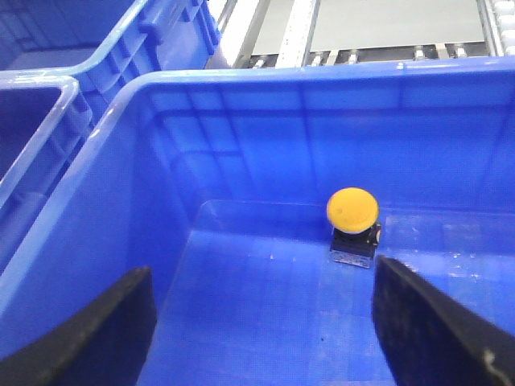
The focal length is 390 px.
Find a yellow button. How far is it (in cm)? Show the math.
Position in the image: (352, 208)
Edge pixels: (327, 210), (378, 210)
Span in pixels = 378 - 327 = 51 px
True span ~ 3.7 cm
Distance from the camera = focal length * true span / span in pixels = 390 * 3.7 / 51 = 28.3 cm
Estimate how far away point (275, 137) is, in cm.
32.4
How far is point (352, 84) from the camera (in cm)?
26.7
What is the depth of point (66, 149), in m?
0.315
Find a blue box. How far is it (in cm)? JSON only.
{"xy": [208, 173], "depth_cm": 38.4}
